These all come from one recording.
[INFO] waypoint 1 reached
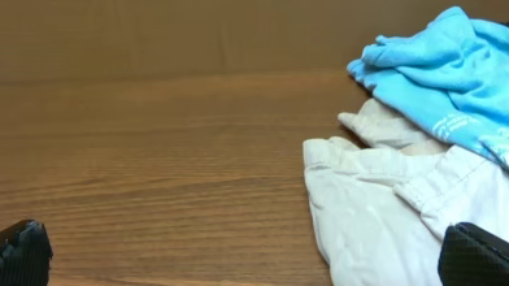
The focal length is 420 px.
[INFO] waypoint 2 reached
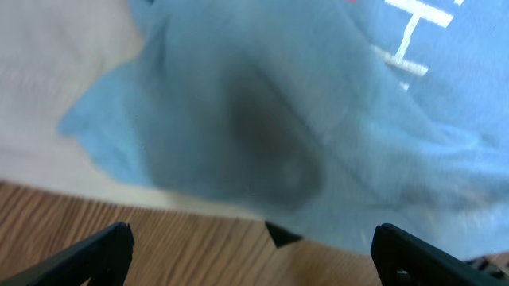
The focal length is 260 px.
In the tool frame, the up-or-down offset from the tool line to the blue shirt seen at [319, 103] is 2.7 cm up.
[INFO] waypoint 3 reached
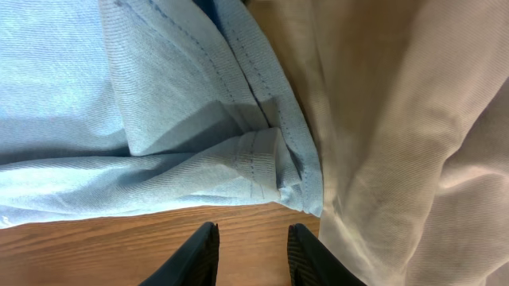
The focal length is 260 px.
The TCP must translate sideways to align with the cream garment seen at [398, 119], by 4.4 cm right.
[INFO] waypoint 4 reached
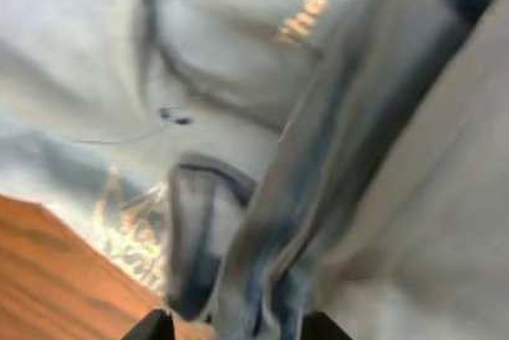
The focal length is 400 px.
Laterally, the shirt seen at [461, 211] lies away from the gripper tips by 7.4 cm right.
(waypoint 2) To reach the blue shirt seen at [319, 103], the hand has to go right.
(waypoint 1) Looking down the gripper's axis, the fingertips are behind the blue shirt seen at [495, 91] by 27.6 cm.
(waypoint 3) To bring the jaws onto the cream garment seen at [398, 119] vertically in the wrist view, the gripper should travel 4.5 cm up.
